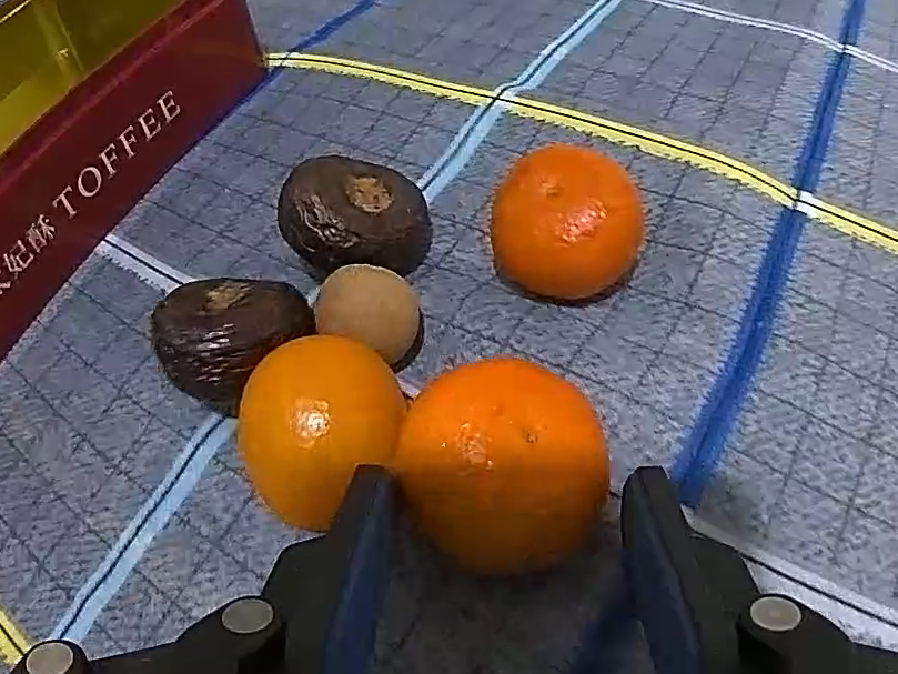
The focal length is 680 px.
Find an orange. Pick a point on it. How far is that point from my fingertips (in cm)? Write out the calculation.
Where the fingertips would meet: at (511, 496), depth ~ 12.9 cm
Orange: at (502, 464), depth ~ 11.0 cm
Forward = object depth - fingertip depth = 11.0 - 12.9 = -1.9 cm
Right of the fingertips ~ -0.2 cm
Down from the fingertips ~ -1.1 cm
Total distance = sqrt(forward**2 + right**2 + down**2) = sqrt((-1.9)**2 + (-0.2)**2 + (-1.1)**2) = 2.2 cm
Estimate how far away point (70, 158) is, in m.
0.18
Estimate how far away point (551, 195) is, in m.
0.16
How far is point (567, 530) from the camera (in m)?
0.11
